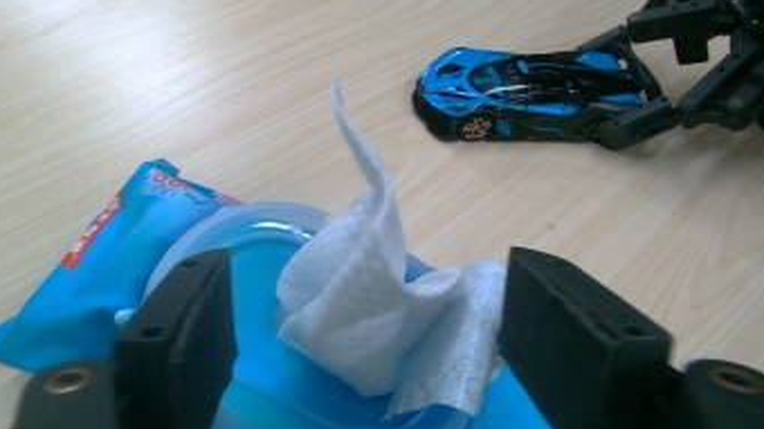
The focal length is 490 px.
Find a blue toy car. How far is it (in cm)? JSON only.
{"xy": [490, 95], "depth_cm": 30.4}
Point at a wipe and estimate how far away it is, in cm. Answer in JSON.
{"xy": [398, 335], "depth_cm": 11.9}
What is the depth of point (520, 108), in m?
0.298
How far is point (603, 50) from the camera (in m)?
0.330
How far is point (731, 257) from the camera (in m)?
0.276
